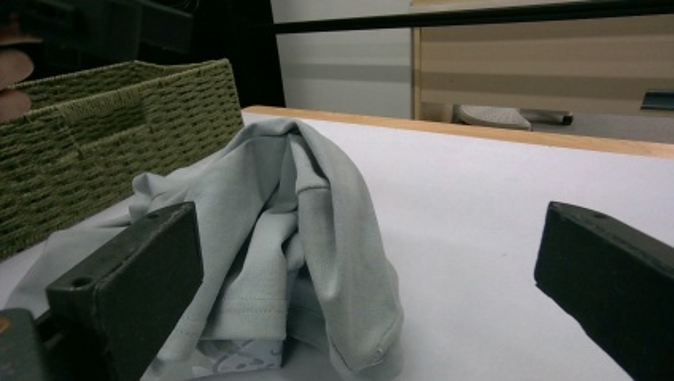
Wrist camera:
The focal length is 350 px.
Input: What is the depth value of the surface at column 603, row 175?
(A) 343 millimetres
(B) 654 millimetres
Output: (A) 343 millimetres
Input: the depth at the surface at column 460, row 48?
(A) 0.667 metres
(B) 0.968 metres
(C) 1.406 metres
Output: (C) 1.406 metres
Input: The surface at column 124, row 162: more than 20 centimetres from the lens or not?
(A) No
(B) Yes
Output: (B) Yes
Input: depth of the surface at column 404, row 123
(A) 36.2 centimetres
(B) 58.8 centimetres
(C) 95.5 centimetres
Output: (B) 58.8 centimetres
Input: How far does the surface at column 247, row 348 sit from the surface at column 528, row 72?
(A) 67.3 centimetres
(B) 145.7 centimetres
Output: (B) 145.7 centimetres
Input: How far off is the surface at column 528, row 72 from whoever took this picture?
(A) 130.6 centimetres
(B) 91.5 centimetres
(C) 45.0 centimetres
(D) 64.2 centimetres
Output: (A) 130.6 centimetres
